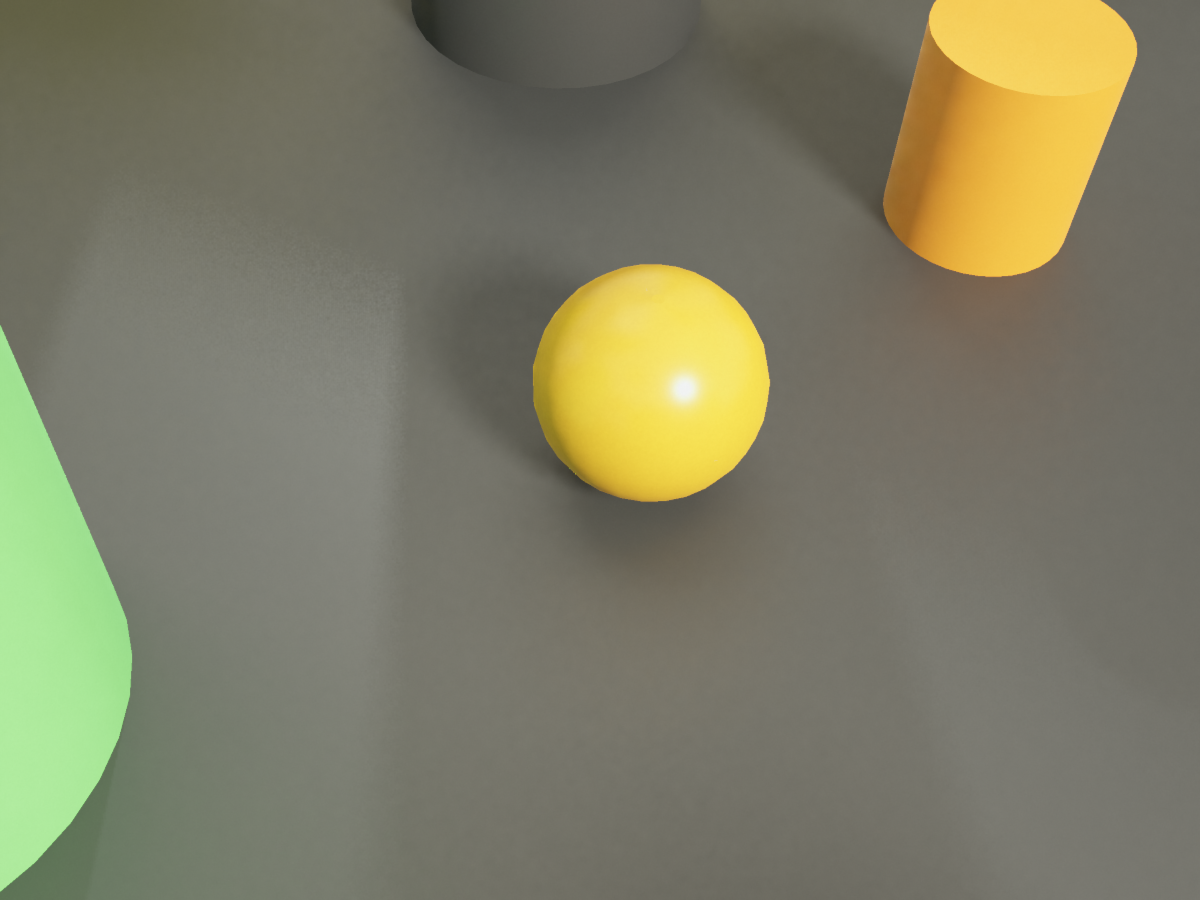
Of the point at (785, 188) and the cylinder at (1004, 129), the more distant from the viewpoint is the point at (785, 188).
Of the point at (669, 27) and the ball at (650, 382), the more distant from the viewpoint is the point at (669, 27).
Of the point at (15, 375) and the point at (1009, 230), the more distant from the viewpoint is the point at (1009, 230).
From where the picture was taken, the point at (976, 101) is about 10.7 in away.
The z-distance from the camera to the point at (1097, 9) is 11.2 in.
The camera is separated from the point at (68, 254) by 11.7 in.
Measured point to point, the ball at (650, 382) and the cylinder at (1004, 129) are 3.9 in apart.
